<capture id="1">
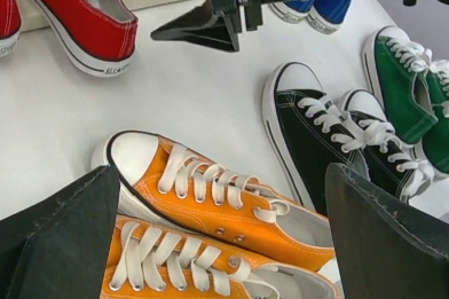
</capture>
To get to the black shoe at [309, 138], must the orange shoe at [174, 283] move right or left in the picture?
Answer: Right.
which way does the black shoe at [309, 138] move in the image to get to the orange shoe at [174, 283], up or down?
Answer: Down.
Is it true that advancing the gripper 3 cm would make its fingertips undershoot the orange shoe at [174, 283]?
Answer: Yes.
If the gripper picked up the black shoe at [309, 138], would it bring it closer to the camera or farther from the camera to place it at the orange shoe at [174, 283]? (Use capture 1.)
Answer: Closer.
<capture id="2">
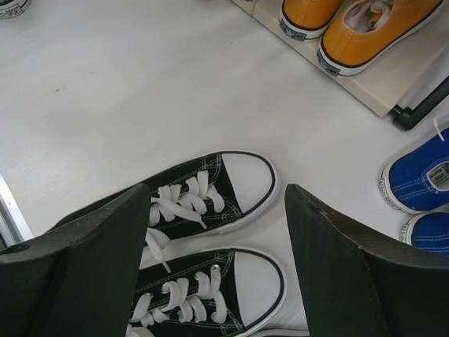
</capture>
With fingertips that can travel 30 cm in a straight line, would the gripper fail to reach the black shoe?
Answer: No.
